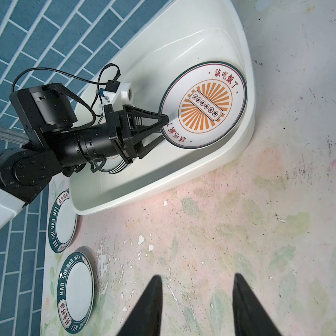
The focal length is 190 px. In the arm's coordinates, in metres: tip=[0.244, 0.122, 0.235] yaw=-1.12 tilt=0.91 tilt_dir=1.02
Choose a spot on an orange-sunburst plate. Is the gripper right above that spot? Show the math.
Orange-sunburst plate: at (204, 104)
Spot straight below the gripper: (280, 247)
Error right in the image: about -0.108 m
Error up in the image: about 0.248 m
Image right, in the arm's axes = (cos(yaw), sin(yaw)) = (cos(-1.12), sin(-1.12)) = (0.436, -0.900)
Image up, in the arm's axes = (-sin(yaw), cos(yaw)) = (0.900, 0.436)
Move = error right * image right + error up * image up = -0.108 * (0.436, -0.900) + 0.248 * (0.900, 0.436) = (0.176, 0.205) m
Target = tip + move = (0.244, 0.122) + (0.176, 0.205) = (0.420, 0.327) m
Length of the move = sqrt(0.176^2 + 0.205^2) = 0.270 m
Lined up (within 0.02 m)? 0.270 >= 0.02, so no
